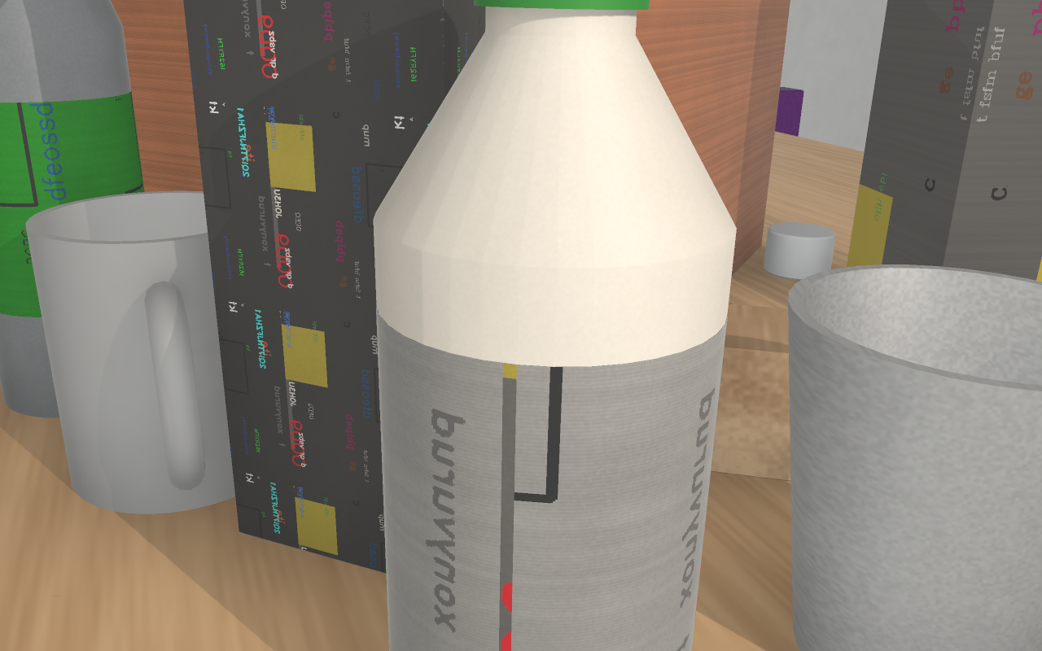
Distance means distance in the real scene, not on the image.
Between pixel (122,626) and pixel (92,409), the distance is 0.069 m.
In camera coordinates, the cylinder @ (798,250) has a depth of 0.508 m.
The mug @ (117,354) lies at roughly 0.256 m from the camera.
Relative to the camera, pixel (947,530) sits at a depth of 0.176 m.
Pixel (429,282) sits 0.144 m from the camera.
The distance from the camera to pixel (92,409) exceeds that to pixel (528,626) by 0.106 m.
Depth-wise, of pixel (785,264) and pixel (122,626), the nearer is pixel (122,626).
From where the picture was taken, pixel (755,257) is about 0.558 m away.
